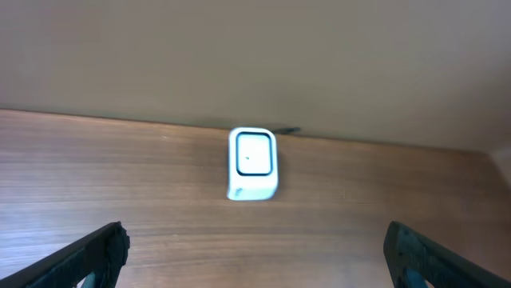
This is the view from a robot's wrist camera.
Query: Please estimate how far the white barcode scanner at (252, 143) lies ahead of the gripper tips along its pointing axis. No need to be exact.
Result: about 0.37 metres
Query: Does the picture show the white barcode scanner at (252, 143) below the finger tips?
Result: no
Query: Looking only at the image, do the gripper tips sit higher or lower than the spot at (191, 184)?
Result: lower
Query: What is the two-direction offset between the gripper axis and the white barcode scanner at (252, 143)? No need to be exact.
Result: 0.01 metres left, then 0.14 metres down
